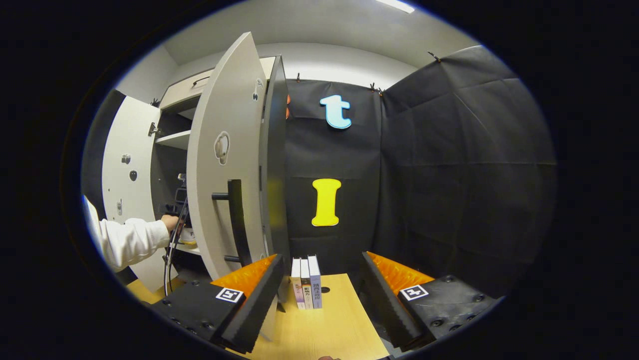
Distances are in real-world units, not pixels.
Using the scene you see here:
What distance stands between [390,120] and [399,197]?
569 mm

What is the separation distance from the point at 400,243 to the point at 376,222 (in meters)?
0.269

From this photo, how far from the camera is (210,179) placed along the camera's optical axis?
0.163 metres

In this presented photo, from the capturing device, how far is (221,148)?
189 mm

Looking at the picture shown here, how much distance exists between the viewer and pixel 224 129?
191 millimetres

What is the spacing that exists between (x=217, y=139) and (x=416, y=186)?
0.836 m

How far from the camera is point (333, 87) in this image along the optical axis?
940 mm

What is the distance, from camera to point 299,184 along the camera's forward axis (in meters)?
0.935

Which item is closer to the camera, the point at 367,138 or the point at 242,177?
the point at 242,177

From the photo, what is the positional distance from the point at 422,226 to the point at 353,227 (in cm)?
46.7

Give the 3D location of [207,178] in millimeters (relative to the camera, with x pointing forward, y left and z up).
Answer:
(156, 135, 7)

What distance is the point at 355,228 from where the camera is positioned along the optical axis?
1014mm

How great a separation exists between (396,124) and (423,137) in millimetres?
262

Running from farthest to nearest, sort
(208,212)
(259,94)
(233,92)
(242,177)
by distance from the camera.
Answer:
(259,94)
(242,177)
(233,92)
(208,212)

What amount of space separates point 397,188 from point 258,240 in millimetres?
800

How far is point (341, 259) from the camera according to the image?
1.010m

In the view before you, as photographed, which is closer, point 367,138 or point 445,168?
point 445,168

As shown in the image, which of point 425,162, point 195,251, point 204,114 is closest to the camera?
point 204,114

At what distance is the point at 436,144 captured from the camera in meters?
0.583

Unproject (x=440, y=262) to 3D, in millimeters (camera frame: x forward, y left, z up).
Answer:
(490, -542, -403)

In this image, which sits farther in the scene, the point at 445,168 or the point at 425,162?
the point at 425,162

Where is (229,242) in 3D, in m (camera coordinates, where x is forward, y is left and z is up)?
(0.196, 0.136, -0.100)

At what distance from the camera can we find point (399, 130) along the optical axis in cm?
83.6
